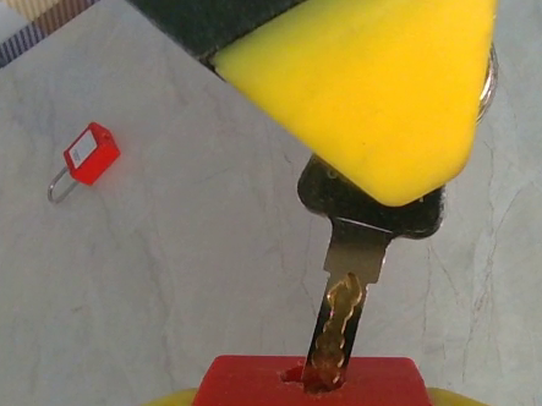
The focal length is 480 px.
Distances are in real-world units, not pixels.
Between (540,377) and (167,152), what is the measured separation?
33.1 centimetres

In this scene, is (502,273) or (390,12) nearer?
(390,12)

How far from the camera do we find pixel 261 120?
0.38m

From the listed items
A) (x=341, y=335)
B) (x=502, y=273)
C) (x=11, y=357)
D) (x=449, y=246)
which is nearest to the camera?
(x=341, y=335)

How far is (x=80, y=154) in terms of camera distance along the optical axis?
46.2 cm

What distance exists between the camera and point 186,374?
1.100ft

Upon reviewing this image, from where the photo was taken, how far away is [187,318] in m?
0.35

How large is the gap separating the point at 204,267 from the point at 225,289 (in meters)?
0.03

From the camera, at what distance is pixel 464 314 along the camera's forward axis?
0.25 m

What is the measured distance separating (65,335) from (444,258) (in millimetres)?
326

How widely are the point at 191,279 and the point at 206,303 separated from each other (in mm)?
25

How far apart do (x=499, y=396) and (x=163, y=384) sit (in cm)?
22.8

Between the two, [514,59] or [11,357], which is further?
[11,357]

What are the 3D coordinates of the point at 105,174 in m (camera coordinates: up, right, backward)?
(0.026, -0.154, -0.466)

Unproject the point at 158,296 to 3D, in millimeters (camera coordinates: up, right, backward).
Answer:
(-73, -87, -376)

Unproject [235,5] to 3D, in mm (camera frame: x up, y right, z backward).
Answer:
(20, -4, -52)

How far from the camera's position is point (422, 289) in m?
0.27

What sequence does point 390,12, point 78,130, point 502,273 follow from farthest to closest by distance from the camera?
1. point 78,130
2. point 502,273
3. point 390,12

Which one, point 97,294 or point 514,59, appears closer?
point 514,59

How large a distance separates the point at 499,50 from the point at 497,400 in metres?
0.21

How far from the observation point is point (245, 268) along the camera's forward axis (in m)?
0.34

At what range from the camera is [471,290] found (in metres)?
0.25

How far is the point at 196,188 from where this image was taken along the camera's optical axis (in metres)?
0.39
